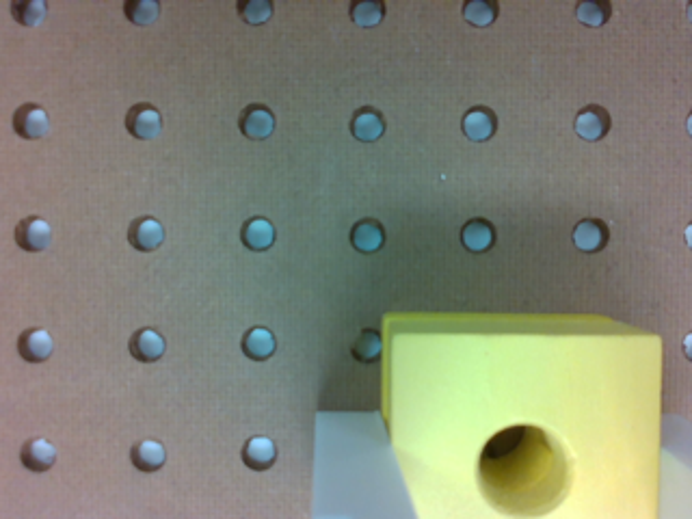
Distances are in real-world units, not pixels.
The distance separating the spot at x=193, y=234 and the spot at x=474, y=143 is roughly 3 inches.
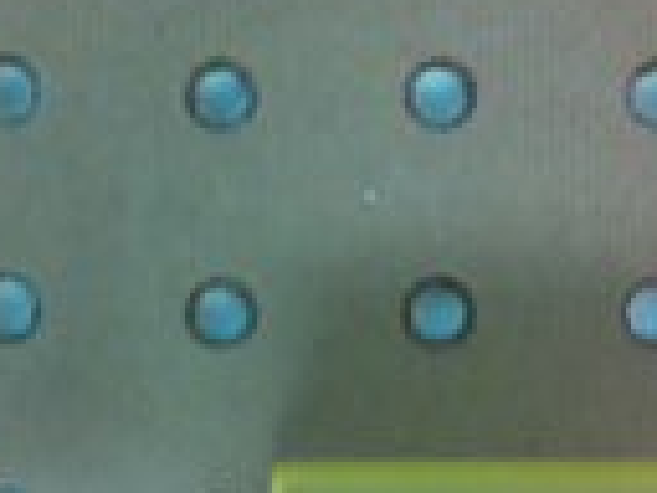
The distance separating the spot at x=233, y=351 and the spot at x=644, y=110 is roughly 2 inches.
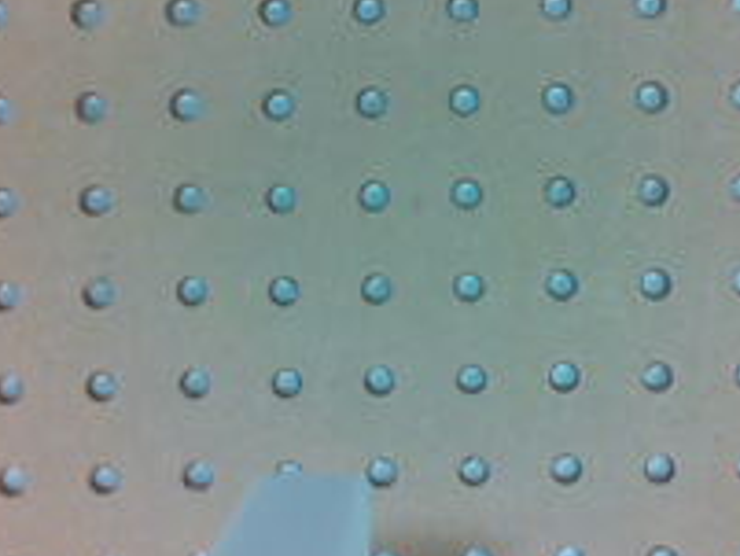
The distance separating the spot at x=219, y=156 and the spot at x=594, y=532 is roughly 6 inches.
